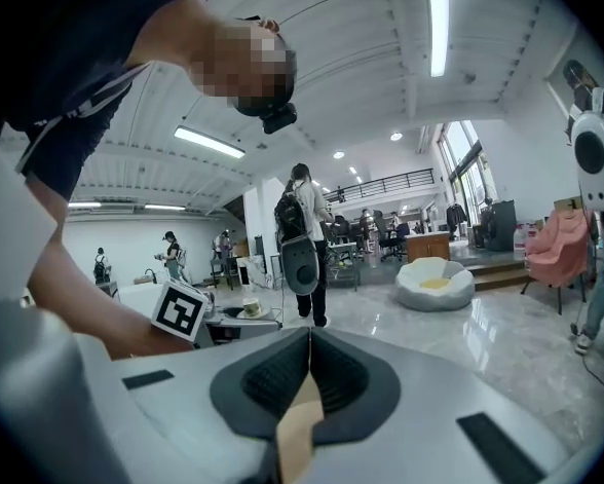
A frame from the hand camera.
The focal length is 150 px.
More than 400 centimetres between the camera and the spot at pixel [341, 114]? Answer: no
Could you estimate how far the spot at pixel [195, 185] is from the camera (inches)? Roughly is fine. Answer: 144 inches
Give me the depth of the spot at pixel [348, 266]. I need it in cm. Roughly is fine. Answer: 259 centimetres
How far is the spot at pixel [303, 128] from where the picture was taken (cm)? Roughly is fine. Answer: 246 centimetres
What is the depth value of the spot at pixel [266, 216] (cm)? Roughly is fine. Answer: 379 centimetres
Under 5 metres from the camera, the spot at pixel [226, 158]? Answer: yes
